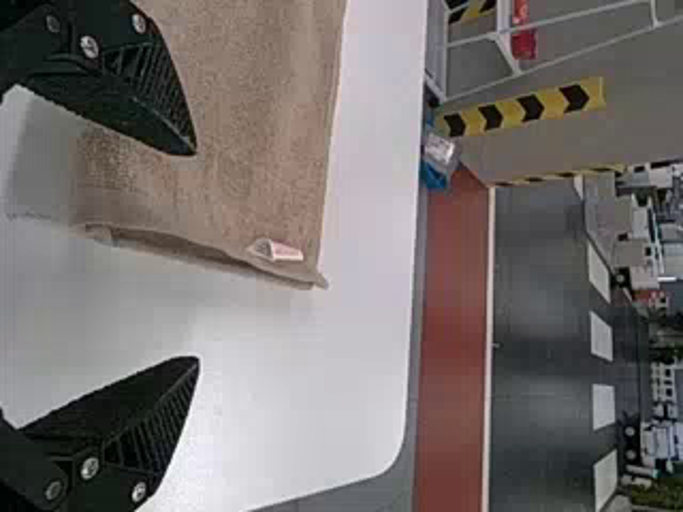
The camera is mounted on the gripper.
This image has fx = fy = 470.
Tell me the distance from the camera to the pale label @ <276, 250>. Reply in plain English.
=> Somewhere near 28.5 cm.
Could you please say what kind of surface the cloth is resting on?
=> It is resting on a smooth white tabletop.
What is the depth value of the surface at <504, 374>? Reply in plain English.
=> Somewhere near 310.5 cm.
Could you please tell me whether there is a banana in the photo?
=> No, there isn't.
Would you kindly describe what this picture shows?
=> Two black gripper fingers are held over a brown towel with a small pale tag at its edge, with a large indoor space in the background.
